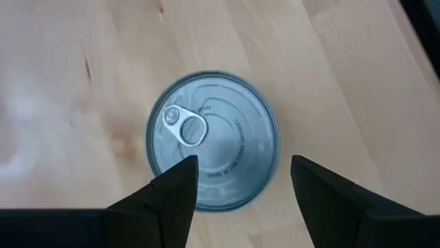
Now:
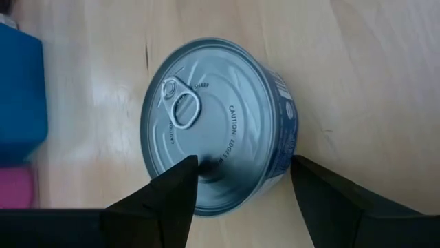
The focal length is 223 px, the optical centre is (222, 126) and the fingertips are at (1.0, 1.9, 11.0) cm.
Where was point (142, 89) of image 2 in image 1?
[86, 100]
